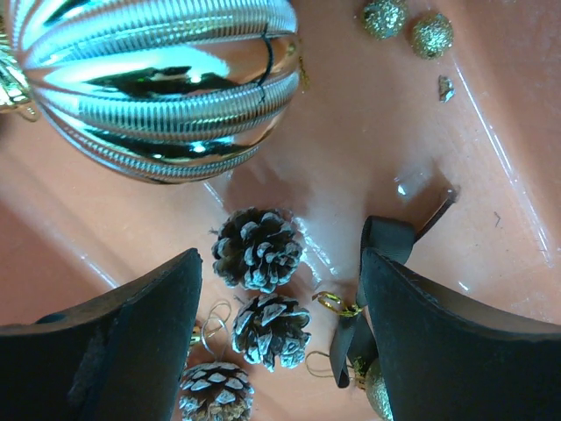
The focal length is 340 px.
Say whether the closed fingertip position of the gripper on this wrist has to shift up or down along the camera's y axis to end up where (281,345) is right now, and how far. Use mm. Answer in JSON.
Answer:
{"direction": "down", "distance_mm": 43}

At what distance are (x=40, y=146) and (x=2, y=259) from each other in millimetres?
59

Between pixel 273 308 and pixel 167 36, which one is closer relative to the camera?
pixel 167 36

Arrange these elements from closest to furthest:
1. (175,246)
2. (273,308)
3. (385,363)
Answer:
(385,363)
(273,308)
(175,246)

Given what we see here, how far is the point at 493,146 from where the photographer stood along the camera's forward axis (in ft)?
0.47

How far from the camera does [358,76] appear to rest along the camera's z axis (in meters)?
0.14

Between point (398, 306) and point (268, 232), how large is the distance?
0.206 feet

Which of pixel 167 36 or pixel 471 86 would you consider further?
pixel 471 86

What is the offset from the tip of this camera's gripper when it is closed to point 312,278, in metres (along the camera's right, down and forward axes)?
(0.017, 0.015, 0.035)

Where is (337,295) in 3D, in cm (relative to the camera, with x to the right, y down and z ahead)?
(2.9, 4.3, 18.5)

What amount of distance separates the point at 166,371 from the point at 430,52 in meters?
0.14

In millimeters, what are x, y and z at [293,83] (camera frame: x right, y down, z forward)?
(3, -37, 98)

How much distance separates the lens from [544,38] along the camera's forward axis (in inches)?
4.90

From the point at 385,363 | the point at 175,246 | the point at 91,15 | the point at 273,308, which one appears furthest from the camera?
the point at 175,246

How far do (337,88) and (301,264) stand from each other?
8.8 cm

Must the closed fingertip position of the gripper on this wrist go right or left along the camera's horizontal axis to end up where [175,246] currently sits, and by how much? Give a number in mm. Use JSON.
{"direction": "left", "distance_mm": 58}

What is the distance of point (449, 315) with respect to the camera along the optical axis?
3.00 inches

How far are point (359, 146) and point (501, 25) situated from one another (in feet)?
0.22

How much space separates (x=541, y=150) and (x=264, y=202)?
12.3cm

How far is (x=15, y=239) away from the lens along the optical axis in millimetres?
176

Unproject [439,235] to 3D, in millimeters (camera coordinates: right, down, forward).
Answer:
(76, 10, 168)

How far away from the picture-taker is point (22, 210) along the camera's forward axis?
184mm

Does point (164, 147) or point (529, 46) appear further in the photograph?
point (529, 46)

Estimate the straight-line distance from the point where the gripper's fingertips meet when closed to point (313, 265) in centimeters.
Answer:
3.5

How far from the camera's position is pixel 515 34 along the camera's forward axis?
125 millimetres

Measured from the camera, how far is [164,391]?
10.3cm

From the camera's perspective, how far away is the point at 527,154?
0.478 ft
